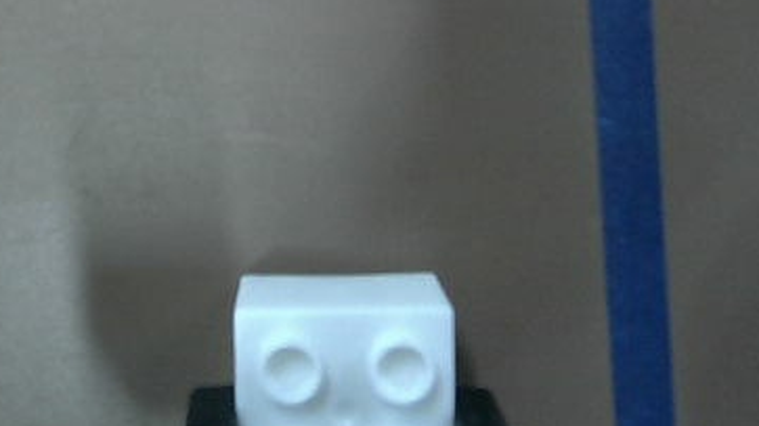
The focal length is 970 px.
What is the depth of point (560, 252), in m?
0.164
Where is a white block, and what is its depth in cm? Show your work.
Pixel: (342, 357)
Edge pixels: (235, 396), (453, 396)
Span in pixels = 453 - 235 = 218 px
Real span ≈ 3.1 cm
Depth = focal length * real span / span in pixels = 970 * 3.1 / 218 = 13.8 cm
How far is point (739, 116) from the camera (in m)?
0.162
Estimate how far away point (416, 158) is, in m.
0.163
